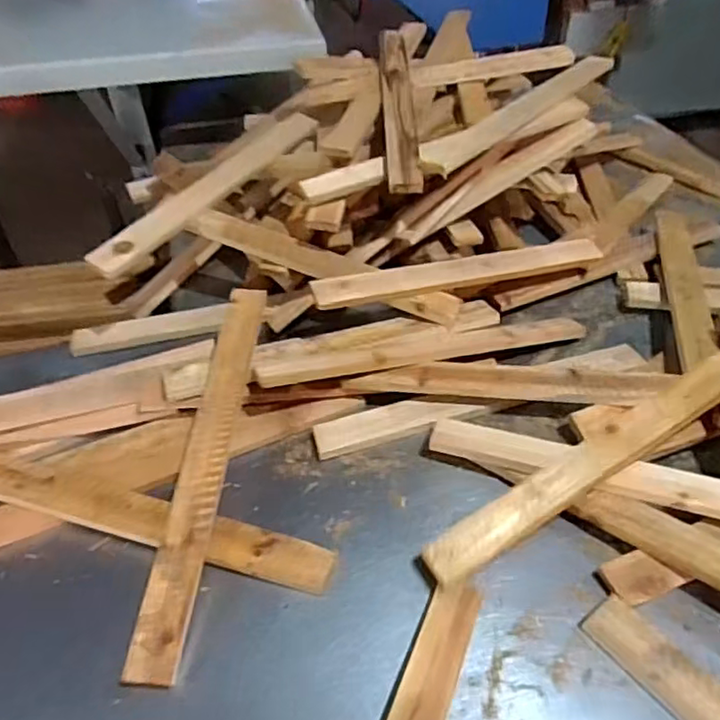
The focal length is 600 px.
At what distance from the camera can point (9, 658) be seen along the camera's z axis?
0.619 meters

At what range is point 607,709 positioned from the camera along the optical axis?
0.579 m

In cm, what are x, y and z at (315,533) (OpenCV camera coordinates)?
(-5.2, 20.6, 71.6)

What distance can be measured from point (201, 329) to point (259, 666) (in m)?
0.538

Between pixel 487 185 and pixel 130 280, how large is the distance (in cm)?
85.2

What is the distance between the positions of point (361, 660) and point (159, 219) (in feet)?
2.247

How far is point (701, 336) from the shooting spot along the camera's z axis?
87.5cm

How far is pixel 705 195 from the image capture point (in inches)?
52.16

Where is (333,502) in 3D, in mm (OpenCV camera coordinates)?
(-33, 177, 751)

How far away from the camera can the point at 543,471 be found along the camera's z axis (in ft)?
2.333

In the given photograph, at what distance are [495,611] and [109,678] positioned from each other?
0.401 metres

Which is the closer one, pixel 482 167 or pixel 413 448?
pixel 413 448

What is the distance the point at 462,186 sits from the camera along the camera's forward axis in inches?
40.31

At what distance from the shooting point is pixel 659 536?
0.665 meters

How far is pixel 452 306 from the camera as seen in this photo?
0.906 metres

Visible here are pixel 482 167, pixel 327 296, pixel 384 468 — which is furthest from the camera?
pixel 482 167

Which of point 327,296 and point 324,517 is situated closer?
point 324,517

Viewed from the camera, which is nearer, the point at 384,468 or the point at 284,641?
the point at 284,641

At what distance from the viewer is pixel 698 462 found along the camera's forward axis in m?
0.797

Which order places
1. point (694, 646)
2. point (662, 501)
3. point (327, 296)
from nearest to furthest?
point (694, 646)
point (662, 501)
point (327, 296)

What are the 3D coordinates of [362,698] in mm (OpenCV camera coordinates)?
(2, 336, 598)

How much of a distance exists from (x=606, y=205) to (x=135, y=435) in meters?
1.039

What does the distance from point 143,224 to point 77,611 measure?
0.553 meters
